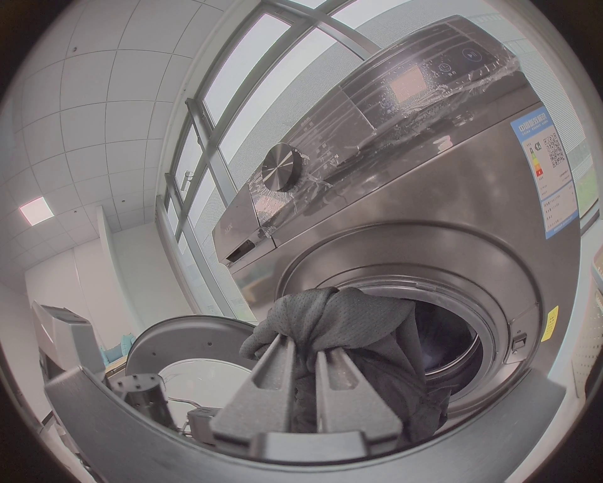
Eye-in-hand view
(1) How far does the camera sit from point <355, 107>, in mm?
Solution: about 125mm
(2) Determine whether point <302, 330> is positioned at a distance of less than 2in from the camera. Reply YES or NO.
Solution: NO
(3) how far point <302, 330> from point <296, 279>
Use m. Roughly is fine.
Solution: about 0.18m
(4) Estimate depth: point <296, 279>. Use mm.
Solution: about 253mm
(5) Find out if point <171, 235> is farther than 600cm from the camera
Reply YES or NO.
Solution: NO
